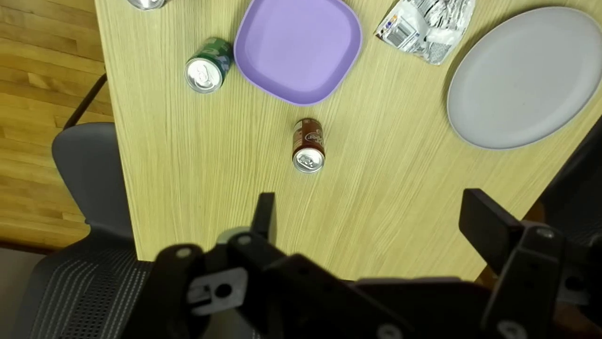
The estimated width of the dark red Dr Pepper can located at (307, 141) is 5.3 centimetres.
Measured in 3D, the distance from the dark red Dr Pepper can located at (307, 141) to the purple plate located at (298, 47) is 15.6 centimetres.
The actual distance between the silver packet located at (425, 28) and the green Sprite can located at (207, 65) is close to 32.9 centimetres.
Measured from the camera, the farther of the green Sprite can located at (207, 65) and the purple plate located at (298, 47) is the purple plate.
